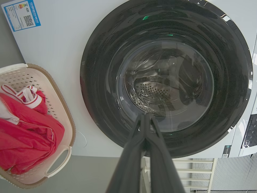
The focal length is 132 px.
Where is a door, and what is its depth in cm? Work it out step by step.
Location: (100, 80)
Endpoints: (80, 79), (252, 79)
Size in the image = 252 - 80 = 172 px
True size ~ 42.2 cm
Distance = focal length * true size / size in the image = 132 * 42.2 / 172 = 32.4 cm
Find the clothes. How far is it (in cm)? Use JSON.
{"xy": [18, 131], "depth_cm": 28.8}
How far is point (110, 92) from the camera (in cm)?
37.9
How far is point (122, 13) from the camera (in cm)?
26.9
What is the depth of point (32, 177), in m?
0.307
